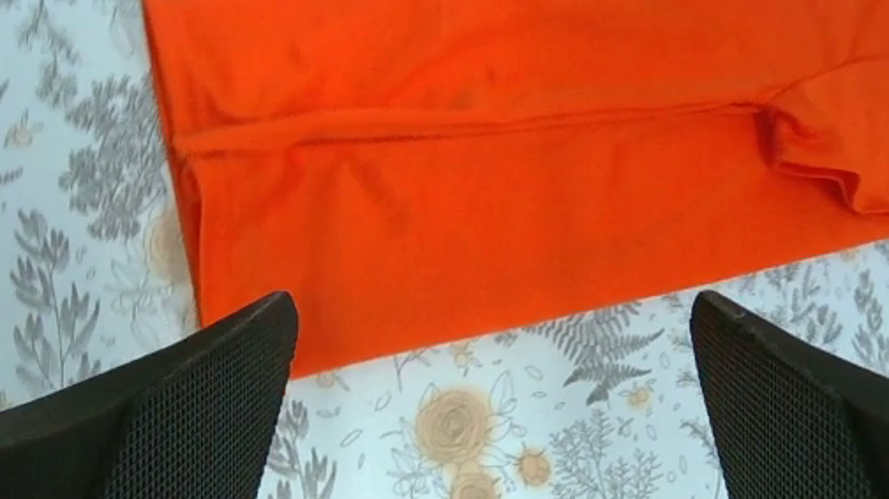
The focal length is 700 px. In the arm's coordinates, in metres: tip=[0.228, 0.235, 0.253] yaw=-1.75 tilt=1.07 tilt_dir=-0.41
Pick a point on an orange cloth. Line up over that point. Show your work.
Orange cloth: at (452, 159)
Going straight down, the gripper lands at: (329, 317)
Offset right in the picture: about 0.067 m
Offset up in the picture: about 0.090 m
Picture right, in the arm's axes = (cos(yaw), sin(yaw)) = (cos(-1.75), sin(-1.75)) = (-0.178, -0.984)
Picture up, in the arm's axes = (-sin(yaw), cos(yaw)) = (0.984, -0.178)
Move = offset right * picture right + offset up * picture up = 0.067 * (-0.178, -0.984) + 0.090 * (0.984, -0.178) = (0.077, -0.082) m
New position = tip + move = (0.228, 0.235) + (0.077, -0.082) = (0.305, 0.153) m
Distance to move = sqrt(0.077^2 + (-0.082)^2) = 0.112 m
Lined up to begin with (within 0.02 m)? 0.112 >= 0.02, so no
